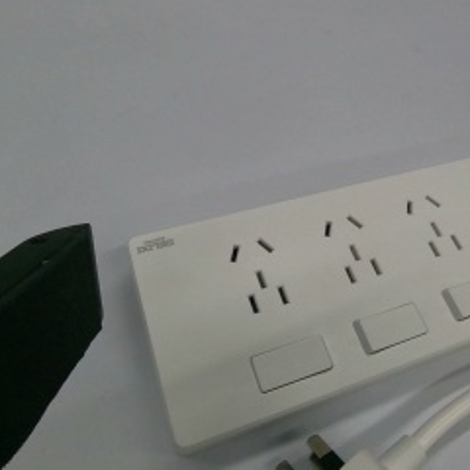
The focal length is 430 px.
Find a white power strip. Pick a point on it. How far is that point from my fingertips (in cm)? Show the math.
Where the fingertips would meet: pixel (314, 242), depth ≈ 11.2 cm
White power strip: pixel (308, 292), depth ≈ 17.5 cm
Forward = object depth − fingertip depth = 17.5 − 11.2 = 6.3 cm
Right of the fingertips ≈ 0.3 cm
Down from the fingertips ≈ 2.2 cm
Straight-line distance = √(forward² + right² + down²) = √(6.3² + 0.3² + 2.2²) = 6.7 cm
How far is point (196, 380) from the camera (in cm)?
15.3
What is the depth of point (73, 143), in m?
0.224
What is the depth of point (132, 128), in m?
0.234
